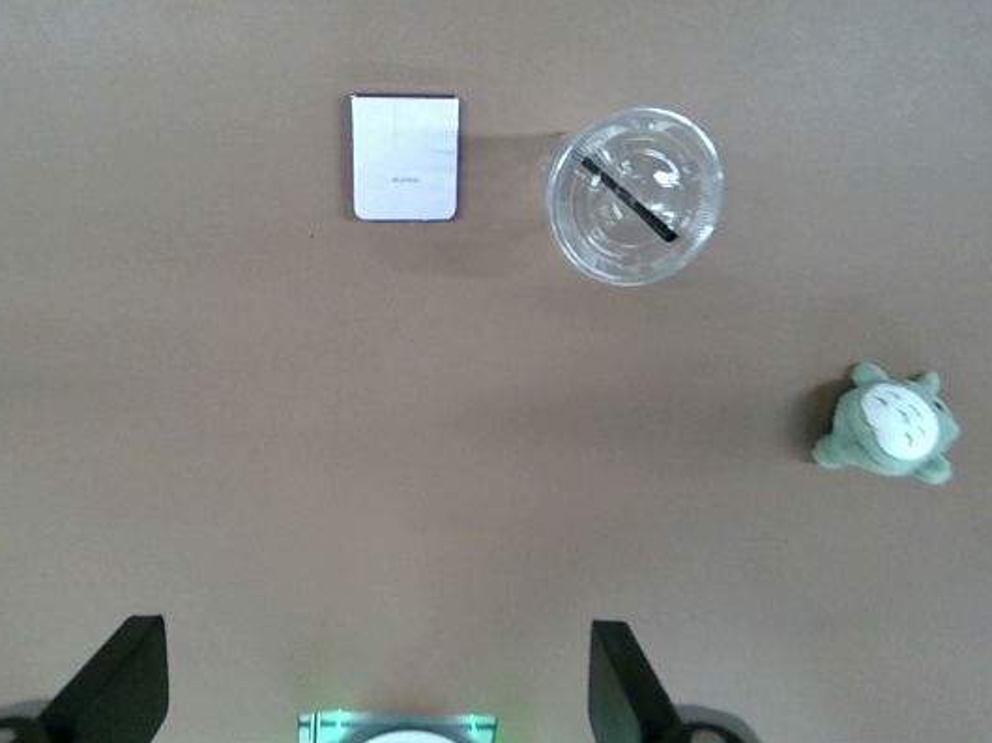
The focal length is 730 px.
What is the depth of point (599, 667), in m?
0.14
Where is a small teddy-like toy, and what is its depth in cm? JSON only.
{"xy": [891, 423], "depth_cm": 56.1}
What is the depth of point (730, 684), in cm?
72.7
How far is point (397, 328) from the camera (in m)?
0.57
